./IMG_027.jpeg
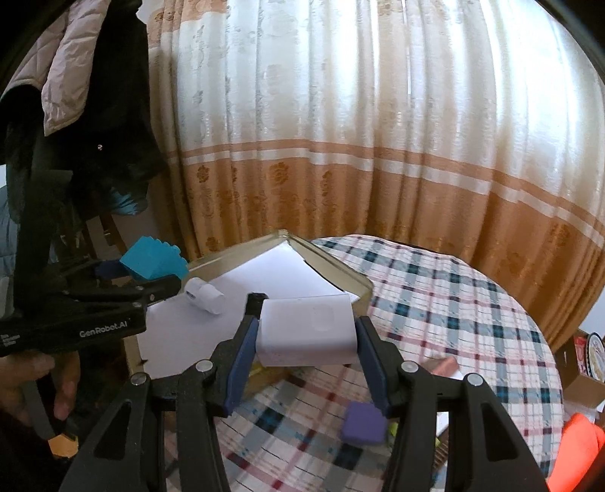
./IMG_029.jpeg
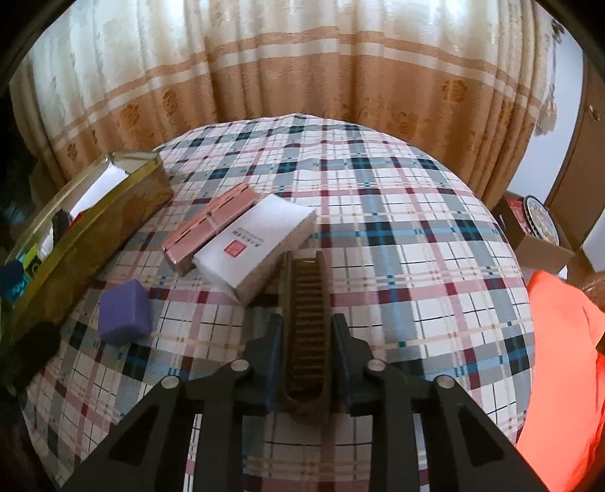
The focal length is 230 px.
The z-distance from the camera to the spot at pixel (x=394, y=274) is 14.4 cm.
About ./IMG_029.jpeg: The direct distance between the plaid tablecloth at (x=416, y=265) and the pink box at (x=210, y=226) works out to 13.6 cm.
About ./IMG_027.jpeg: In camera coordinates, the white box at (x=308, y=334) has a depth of 11.0 cm.
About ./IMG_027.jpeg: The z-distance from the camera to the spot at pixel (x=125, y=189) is 58.0 cm.
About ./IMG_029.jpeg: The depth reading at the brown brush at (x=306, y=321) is 11.5 cm.
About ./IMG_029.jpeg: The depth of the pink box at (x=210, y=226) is 13.3 cm.
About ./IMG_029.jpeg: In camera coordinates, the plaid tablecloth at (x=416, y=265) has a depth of 14.5 cm.
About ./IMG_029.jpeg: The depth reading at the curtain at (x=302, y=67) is 38.3 cm.
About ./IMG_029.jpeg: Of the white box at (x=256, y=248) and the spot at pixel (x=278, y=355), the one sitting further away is the white box at (x=256, y=248).
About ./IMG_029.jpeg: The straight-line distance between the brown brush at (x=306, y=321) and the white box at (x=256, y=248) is 5.1 cm.
